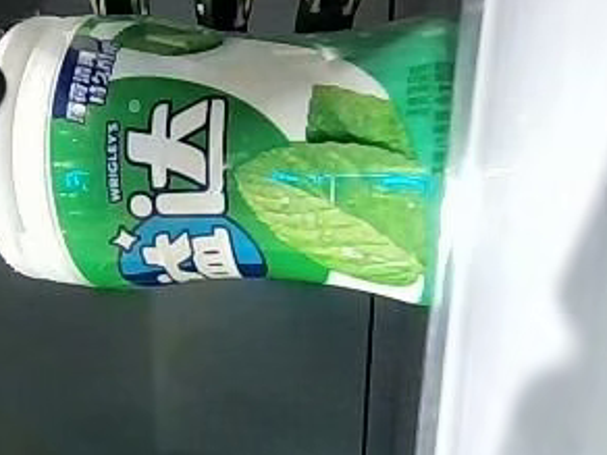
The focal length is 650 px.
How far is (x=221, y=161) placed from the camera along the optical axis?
0.10m

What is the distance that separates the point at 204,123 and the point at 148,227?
20 millimetres

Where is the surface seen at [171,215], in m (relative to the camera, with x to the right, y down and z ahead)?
(-0.022, -0.002, 0.107)

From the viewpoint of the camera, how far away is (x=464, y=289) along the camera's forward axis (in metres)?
0.13

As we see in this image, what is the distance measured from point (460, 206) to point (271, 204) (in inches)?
1.10

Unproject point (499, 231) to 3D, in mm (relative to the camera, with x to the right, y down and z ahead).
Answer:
(33, 0, 122)

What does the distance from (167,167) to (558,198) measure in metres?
0.06

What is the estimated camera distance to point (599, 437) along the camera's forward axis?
0.11m

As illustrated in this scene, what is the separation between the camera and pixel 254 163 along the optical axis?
103 millimetres

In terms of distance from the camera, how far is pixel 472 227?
0.10m

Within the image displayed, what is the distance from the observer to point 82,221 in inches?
4.18

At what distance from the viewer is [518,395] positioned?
0.403 ft

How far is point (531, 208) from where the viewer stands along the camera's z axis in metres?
0.12

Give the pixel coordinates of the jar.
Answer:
(206,158)

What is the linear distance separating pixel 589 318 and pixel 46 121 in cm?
9.0
